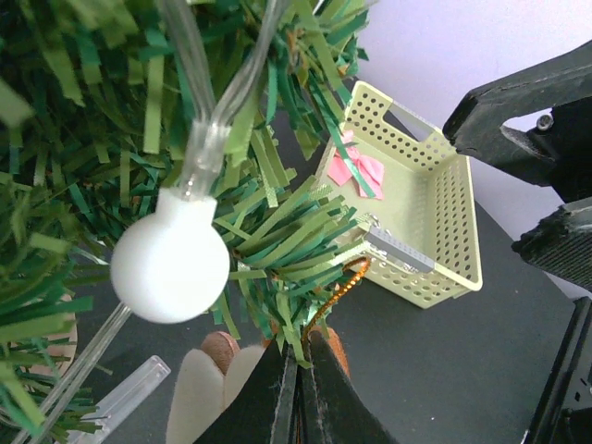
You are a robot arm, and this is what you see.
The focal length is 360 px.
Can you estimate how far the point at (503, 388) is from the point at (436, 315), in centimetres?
About 11.3 cm.
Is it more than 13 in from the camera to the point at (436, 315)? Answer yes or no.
Yes.
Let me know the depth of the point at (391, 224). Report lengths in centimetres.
About 51.5 cm.
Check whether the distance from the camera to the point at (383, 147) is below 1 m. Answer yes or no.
Yes.
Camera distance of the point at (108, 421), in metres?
About 0.232 m.
